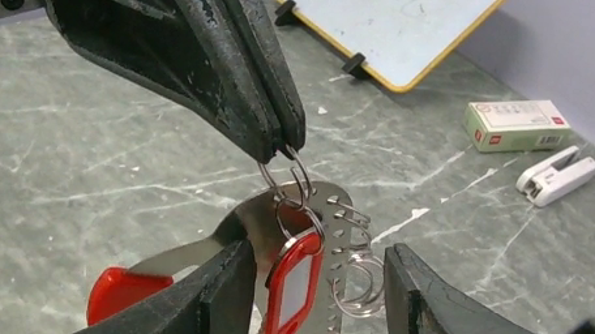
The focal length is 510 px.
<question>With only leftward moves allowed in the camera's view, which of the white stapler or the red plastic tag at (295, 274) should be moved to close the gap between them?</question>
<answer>The white stapler</answer>
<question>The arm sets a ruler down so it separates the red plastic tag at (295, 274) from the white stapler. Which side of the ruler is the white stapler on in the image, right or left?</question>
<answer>Right</answer>
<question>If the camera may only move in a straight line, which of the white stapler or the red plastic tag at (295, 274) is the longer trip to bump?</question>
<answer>The white stapler</answer>
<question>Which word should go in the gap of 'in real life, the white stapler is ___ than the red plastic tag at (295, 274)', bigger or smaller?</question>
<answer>Bigger</answer>
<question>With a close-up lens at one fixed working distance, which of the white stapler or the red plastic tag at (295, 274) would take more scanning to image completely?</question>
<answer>The white stapler</answer>
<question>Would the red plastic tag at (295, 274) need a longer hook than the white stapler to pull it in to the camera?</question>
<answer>No</answer>
